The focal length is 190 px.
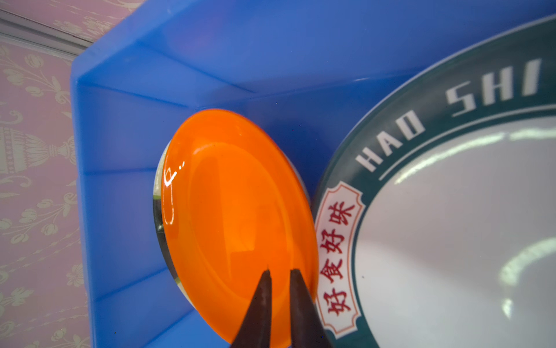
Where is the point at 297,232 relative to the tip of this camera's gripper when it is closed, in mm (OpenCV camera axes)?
(10, -20, 7)

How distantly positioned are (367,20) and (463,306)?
127 millimetres

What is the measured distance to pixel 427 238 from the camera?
99 millimetres

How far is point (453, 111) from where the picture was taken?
8.1 cm

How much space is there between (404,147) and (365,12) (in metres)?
0.057

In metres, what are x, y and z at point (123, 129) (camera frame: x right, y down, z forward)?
(-0.130, -0.031, 0.163)

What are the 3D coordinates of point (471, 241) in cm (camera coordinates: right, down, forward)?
(8.9, 3.1, 9.0)

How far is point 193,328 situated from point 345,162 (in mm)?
226

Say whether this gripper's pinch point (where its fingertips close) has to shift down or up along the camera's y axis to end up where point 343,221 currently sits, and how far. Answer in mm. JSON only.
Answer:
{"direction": "up", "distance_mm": 24}

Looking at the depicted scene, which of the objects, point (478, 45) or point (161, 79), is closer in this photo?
point (478, 45)

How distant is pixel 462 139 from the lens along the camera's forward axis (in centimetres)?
8.4

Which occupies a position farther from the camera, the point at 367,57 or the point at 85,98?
the point at 85,98

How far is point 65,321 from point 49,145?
0.383m

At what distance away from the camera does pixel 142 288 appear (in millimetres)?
182

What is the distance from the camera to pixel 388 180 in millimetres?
100

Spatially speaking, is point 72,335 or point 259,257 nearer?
point 259,257

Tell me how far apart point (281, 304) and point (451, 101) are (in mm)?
128

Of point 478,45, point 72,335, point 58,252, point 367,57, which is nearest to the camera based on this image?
point 478,45

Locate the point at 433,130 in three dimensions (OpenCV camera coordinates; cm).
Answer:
(6.8, -1.6, 8.7)

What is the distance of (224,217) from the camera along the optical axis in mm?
150

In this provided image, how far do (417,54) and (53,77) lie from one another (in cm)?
64.0

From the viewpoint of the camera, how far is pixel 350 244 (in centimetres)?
10.9

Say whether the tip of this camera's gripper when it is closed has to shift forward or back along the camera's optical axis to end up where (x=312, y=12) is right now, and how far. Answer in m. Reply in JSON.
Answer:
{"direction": "back", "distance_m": 0.029}

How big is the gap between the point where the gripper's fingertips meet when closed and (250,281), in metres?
0.054

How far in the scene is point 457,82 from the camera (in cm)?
7.7

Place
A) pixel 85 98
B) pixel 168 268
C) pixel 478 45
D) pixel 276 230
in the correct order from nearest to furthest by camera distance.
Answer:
1. pixel 478 45
2. pixel 276 230
3. pixel 85 98
4. pixel 168 268

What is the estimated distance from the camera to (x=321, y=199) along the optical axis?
0.107 metres
